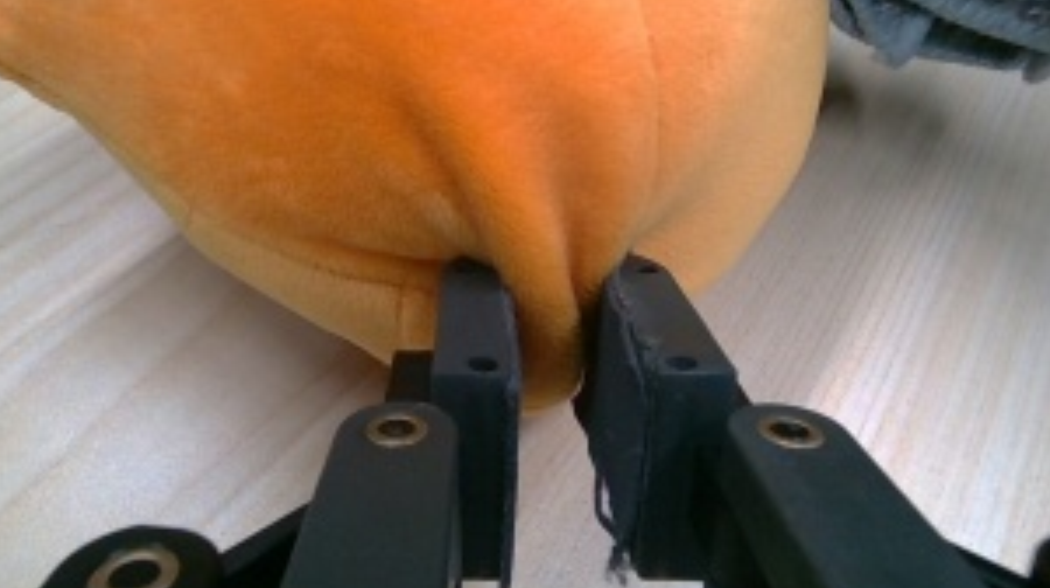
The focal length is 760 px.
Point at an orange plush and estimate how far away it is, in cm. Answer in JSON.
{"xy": [442, 68], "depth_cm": 9.4}
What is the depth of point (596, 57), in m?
0.092
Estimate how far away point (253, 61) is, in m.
0.104
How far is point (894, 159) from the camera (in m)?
0.213
